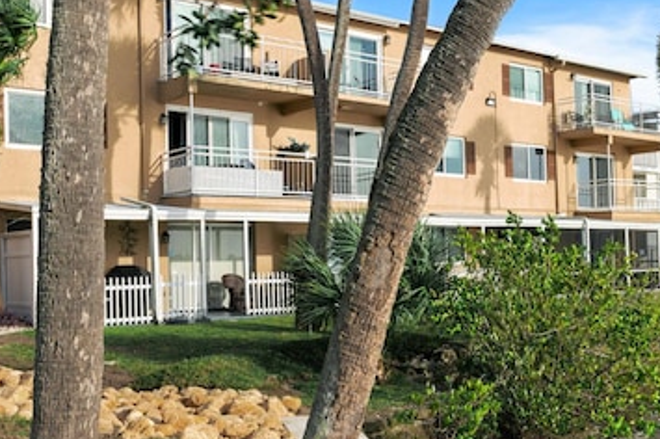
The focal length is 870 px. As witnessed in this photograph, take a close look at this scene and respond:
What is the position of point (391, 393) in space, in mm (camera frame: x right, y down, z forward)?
(803, 2271, 11251)

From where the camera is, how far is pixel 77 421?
5.03 m

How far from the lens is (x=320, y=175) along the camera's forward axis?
15914 millimetres

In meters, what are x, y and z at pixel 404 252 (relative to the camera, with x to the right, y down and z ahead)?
(0.38, 0.16, 4.35)

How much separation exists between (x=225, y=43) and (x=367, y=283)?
20.2 meters

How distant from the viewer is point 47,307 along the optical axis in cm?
498

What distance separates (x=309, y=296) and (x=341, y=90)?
44.2ft

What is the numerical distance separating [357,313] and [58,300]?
1809 millimetres

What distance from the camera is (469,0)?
14.6 feet

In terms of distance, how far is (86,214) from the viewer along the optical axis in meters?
5.08

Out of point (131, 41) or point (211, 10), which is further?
point (131, 41)

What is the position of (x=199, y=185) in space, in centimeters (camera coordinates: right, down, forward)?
(-320, -84, 2148)

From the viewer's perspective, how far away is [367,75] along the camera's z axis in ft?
86.5

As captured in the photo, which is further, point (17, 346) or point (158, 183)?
point (158, 183)

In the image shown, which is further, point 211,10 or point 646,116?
point 646,116

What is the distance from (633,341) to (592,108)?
80.7ft

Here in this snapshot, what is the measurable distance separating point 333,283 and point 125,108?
1170 centimetres

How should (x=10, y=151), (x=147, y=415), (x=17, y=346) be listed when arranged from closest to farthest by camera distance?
(x=147, y=415) → (x=17, y=346) → (x=10, y=151)

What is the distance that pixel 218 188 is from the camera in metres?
21.8

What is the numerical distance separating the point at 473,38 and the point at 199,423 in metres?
5.26

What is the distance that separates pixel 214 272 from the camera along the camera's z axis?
23555mm

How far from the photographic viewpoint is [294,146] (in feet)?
80.8

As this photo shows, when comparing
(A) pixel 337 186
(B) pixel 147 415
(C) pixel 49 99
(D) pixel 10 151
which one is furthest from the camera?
(A) pixel 337 186
